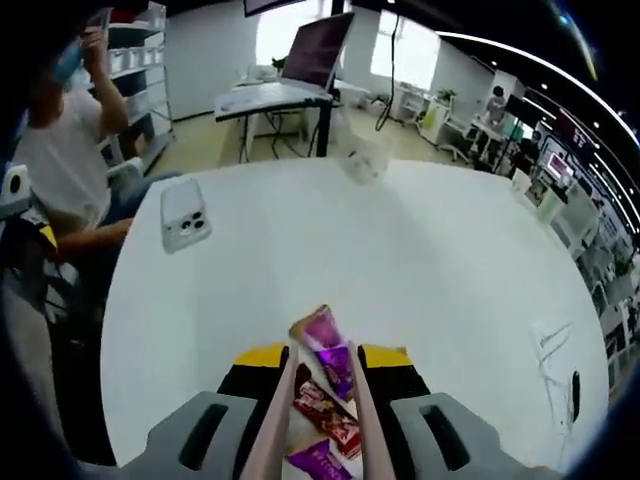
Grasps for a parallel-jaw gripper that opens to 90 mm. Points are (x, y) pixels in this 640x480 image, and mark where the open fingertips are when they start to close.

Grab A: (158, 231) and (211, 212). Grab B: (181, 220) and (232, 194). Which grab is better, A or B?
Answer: A

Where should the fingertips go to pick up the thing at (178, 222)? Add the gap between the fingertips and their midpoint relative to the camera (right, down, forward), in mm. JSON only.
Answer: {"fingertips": [[157, 221], [208, 199]], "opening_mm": 90, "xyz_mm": [-213, -56, 266]}

